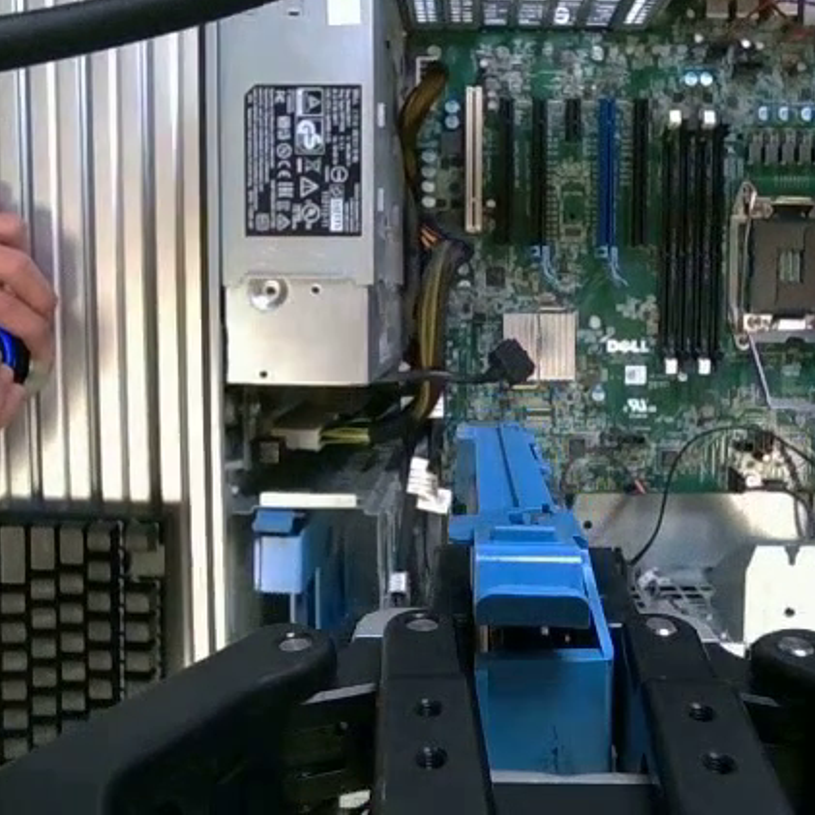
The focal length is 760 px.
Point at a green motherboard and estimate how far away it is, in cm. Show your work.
Pixel: (608, 167)
Endpoints: (676, 15), (679, 447)
Apparent size = √((679 − 676)² + (447 − 15)²) = 432 px
Physical size ≈ 26.8 cm
Distance from the camera = focal length × physical size / apparent size = 760 × 26.8 / 432 = 47.1 cm
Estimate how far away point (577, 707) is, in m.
0.109
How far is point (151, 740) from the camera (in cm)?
8.1
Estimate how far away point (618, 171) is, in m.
0.471
